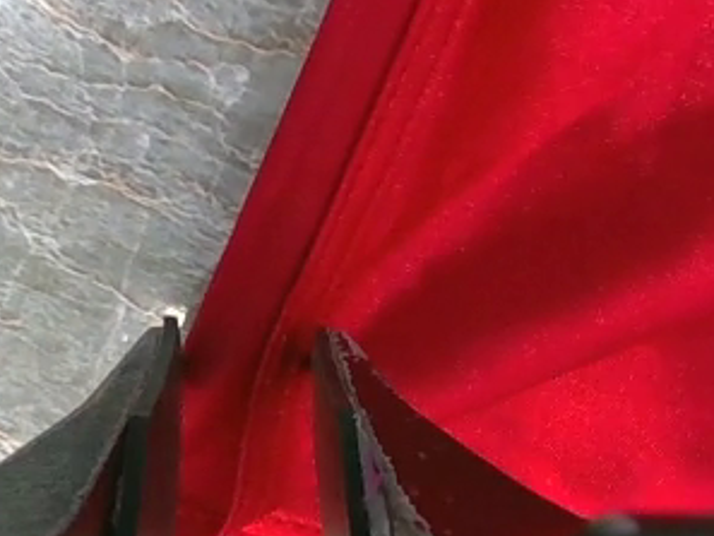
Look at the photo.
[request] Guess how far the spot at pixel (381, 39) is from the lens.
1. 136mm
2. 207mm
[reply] 1.
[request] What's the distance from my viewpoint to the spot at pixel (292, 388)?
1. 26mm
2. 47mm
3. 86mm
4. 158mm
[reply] 4.
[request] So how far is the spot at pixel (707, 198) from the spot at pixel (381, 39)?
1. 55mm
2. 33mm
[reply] 1.
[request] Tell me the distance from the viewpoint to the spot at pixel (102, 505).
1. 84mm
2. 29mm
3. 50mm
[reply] 1.
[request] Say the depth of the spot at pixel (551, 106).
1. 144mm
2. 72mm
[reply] 1.
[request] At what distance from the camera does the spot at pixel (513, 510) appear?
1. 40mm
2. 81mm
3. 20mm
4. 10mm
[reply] 2.
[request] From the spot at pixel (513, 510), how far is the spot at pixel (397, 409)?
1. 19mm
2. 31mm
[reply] 2.
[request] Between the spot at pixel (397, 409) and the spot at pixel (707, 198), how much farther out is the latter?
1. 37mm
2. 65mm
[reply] 1.
